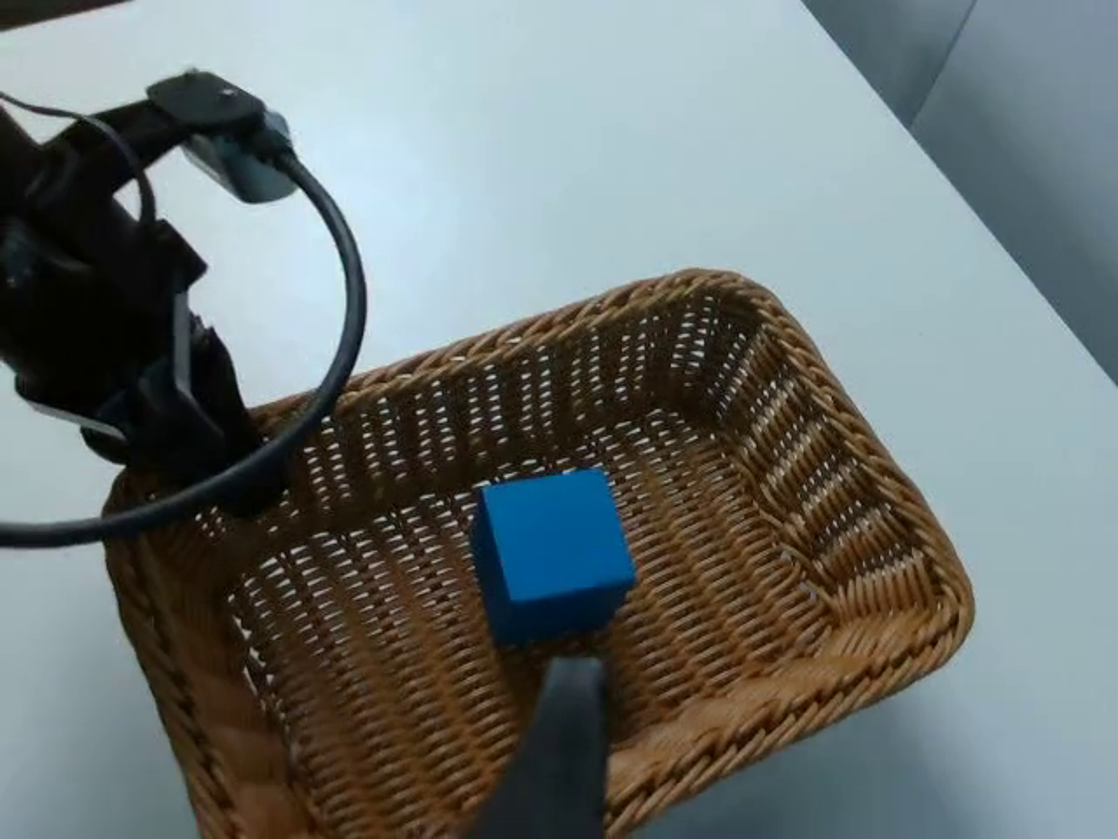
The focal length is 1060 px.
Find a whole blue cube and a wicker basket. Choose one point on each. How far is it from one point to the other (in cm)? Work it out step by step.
Whole blue cube: pixel (552, 563), depth ≈ 44.2 cm
Wicker basket: pixel (336, 691), depth ≈ 46.2 cm
Gap across the image ≈ 11.0 cm
Depth gap = 46.2 - 44.2 = 2.0 cm
Total distance = √(gap across the image² + depth gap²) = √(11.0² + 2.0²) = 11.2 cm
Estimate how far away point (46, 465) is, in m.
0.507
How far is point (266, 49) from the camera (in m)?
0.650
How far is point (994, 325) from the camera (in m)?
0.612
